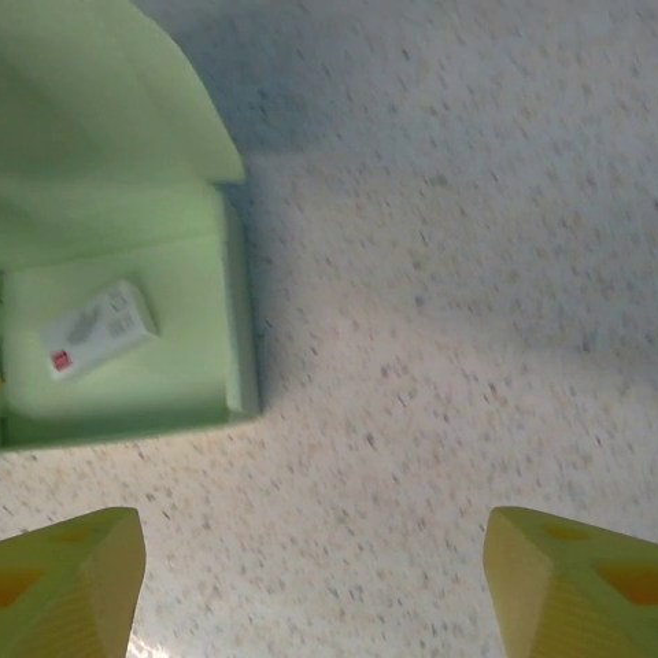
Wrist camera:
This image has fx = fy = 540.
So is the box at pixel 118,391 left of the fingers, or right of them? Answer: left
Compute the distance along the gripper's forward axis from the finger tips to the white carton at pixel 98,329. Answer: 17.0 centimetres
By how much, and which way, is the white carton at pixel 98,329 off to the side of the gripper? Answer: left: 10.5 centimetres
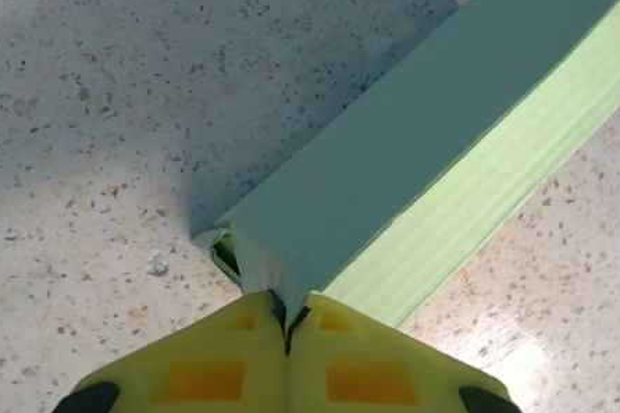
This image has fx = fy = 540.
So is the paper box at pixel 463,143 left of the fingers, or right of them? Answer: right
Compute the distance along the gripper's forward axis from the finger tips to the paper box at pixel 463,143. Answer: 3.5 centimetres
